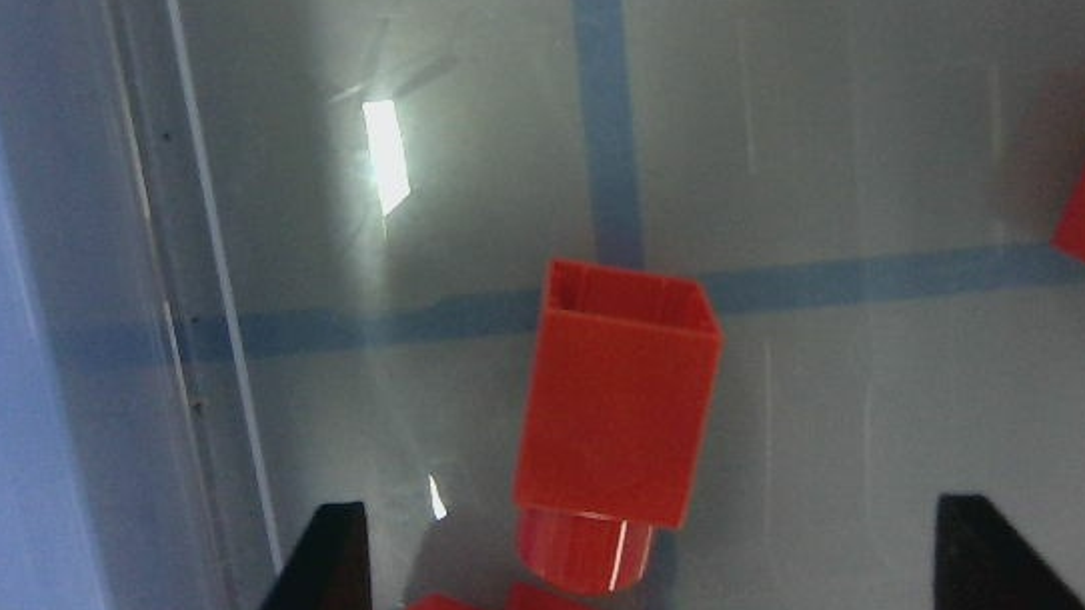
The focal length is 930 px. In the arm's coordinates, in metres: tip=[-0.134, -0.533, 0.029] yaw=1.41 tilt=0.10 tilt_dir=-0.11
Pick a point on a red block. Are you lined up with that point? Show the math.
Red block: at (611, 415)
Where the gripper would land: (643, 502)
Error right in the picture: about -0.006 m
Error up in the picture: about 0.015 m
Picture right, in the arm's axes = (cos(yaw), sin(yaw)) = (cos(1.41), sin(1.41)) = (0.160, 0.987)
Picture up, in the arm's axes = (-sin(yaw), cos(yaw)) = (-0.987, 0.160)
Move = error right * picture right + error up * picture up = -0.006 * (0.160, 0.987) + 0.015 * (-0.987, 0.160) = (-0.016, -0.004) m
Goal = tip + move = (-0.134, -0.533) + (-0.016, -0.004) = (-0.150, -0.537) m
Length of the move = sqrt((-0.016)^2 + (-0.004)^2) = 0.016 m
Lined up (within 0.02 m)? 0.016 < 0.02, so yes
